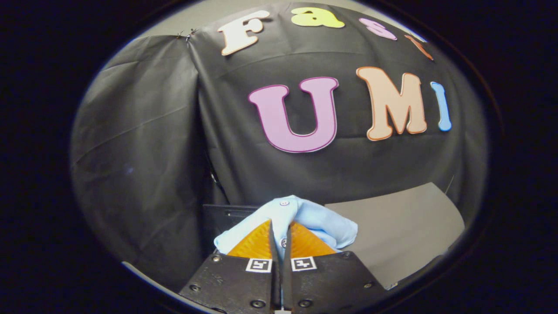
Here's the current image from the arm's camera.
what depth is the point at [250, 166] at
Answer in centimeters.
58.4 centimeters
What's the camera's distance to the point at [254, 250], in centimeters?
8.1 centimeters
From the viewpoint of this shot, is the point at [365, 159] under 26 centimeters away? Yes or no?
no
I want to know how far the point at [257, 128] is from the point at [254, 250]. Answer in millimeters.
484 millimeters
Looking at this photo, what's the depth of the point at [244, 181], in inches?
24.6 inches
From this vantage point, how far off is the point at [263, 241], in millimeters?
96 millimeters
